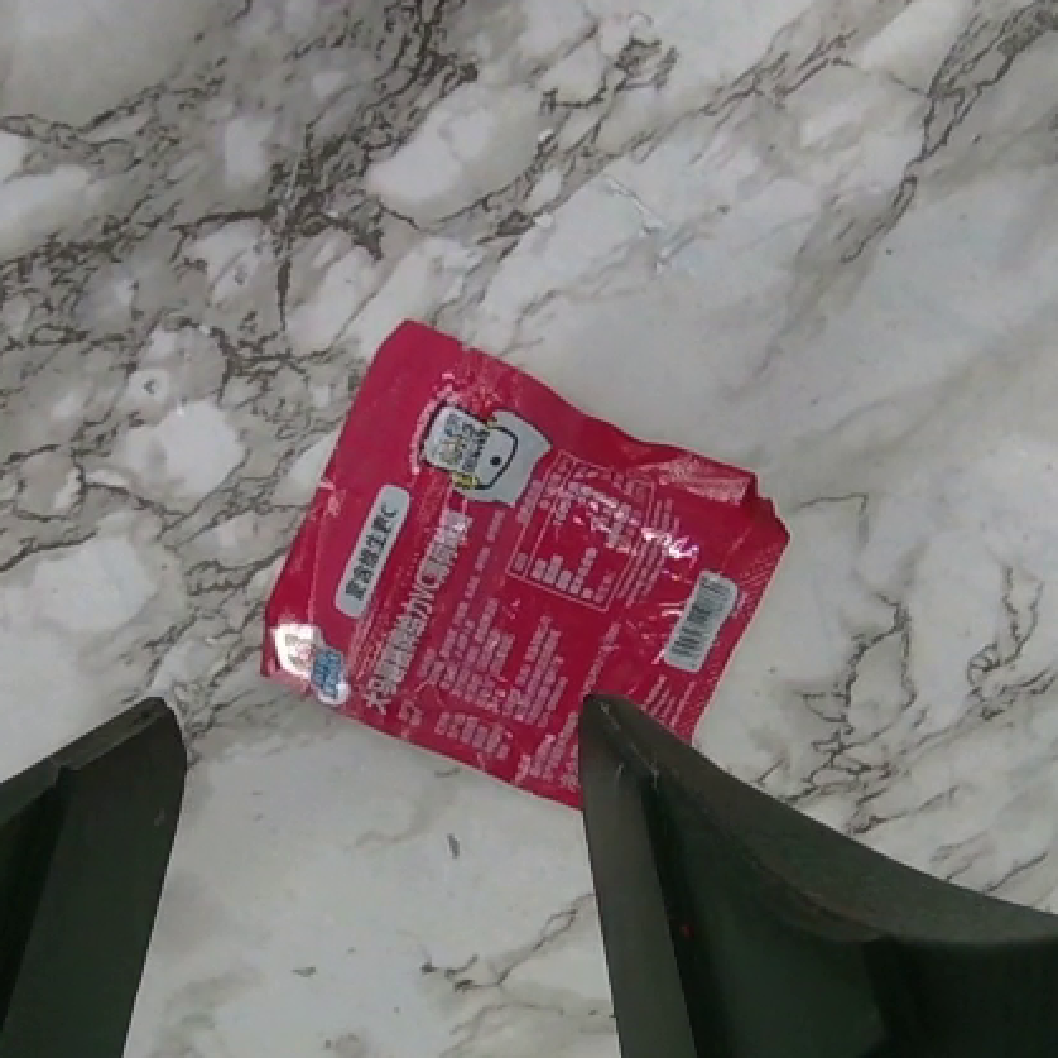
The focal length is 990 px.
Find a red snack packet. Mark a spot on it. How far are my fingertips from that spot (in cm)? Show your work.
Where the fingertips would meet: at (377, 719), depth: about 14.9 cm
Red snack packet: at (503, 559), depth: about 22.2 cm
Ahead = object depth - fingertip depth = 22.2 - 14.9 = 7.3 cm
Right of the fingertips: about 2.5 cm
Down from the fingertips: about -2.7 cm
Distance = sqrt(ahead^2 + right^2 + down^2) = sqrt(7.3^2 + 2.5^2 + (-2.7)^2) = 8.2 cm
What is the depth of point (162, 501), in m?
0.243
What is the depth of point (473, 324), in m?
0.224
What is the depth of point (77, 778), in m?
0.107
